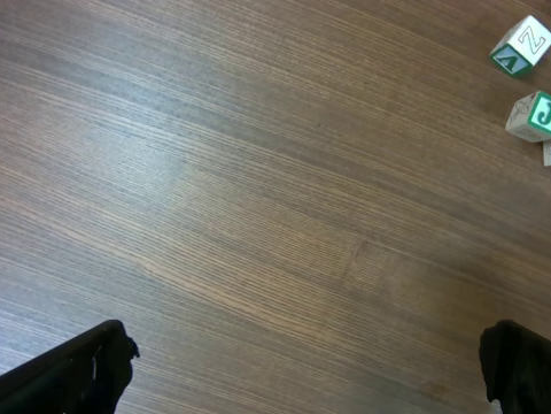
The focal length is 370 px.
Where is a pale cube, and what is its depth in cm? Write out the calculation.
Location: (526, 41)
Edge pixels: (508, 34), (538, 60)
Apparent size = sqrt((538 - 508)^2 + (60 - 34)^2) = 40 px
True size ≈ 3.3 cm
Depth = focal length * true size / apparent size = 370 * 3.3 / 40 = 30.5 cm
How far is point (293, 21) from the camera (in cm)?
32.0
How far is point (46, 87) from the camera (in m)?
0.304
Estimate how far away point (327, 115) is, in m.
0.322
